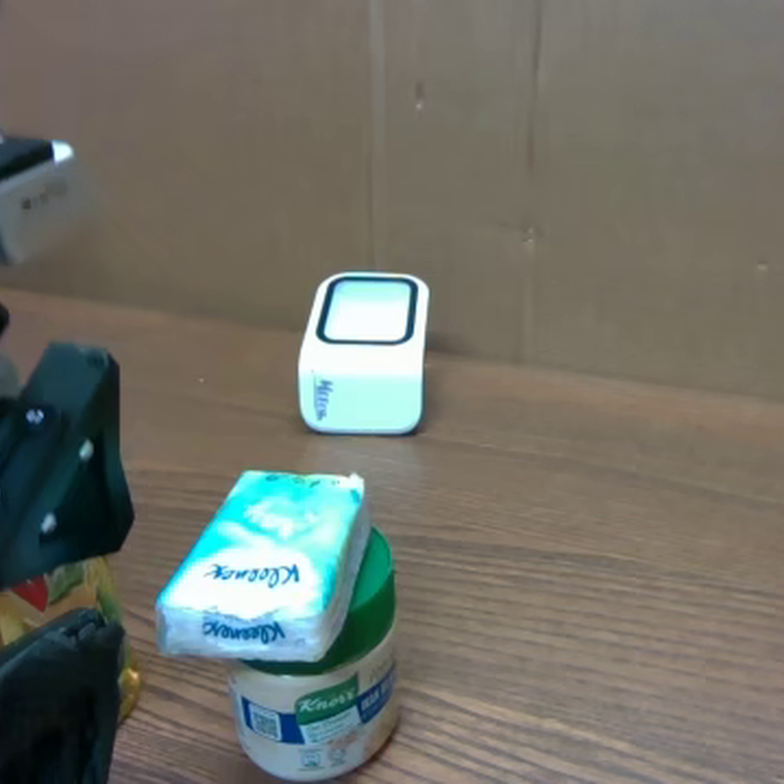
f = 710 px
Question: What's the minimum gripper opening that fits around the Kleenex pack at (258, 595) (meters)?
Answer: 0.055 meters.

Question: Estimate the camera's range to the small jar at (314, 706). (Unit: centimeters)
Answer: 25.0 centimeters.

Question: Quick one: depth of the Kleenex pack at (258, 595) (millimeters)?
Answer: 211 millimeters.

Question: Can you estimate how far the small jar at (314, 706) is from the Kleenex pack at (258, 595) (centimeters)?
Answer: 6.4 centimeters.

